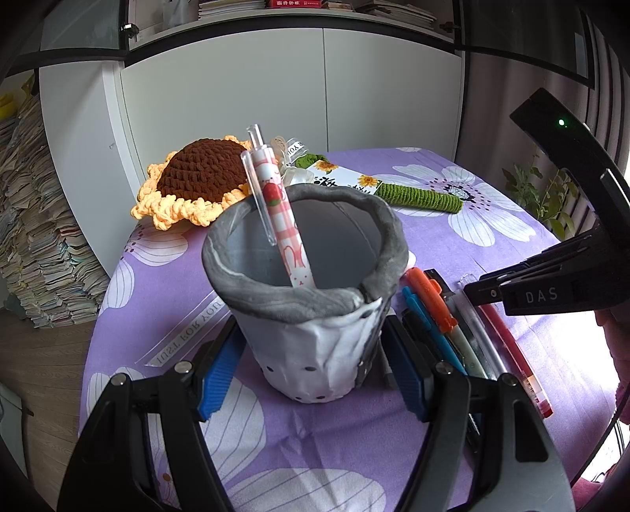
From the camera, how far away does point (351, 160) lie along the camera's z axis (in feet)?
1.32

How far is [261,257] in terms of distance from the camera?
0.10m

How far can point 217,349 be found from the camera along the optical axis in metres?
0.09

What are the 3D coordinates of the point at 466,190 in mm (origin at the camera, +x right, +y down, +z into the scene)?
(240, -108, 324)

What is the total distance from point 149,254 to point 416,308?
0.28m

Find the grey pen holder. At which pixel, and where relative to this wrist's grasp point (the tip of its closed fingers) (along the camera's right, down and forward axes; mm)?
(311, 307), offset (-1, -23, -73)

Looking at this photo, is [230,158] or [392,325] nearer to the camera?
[392,325]

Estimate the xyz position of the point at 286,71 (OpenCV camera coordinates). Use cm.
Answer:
(-7.4, -46.0, 46.5)

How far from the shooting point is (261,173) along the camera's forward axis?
0.285 ft

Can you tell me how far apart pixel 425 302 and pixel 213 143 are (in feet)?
0.95

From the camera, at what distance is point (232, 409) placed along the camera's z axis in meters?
0.12

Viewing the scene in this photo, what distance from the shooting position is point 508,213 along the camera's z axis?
10.84 inches

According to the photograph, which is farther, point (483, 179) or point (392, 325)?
point (483, 179)

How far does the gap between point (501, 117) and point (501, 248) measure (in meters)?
0.72

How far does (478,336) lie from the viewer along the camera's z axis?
0.14 m

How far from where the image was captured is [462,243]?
0.23 meters

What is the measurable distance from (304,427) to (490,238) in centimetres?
27.1

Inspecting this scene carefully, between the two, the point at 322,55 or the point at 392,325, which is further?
the point at 322,55
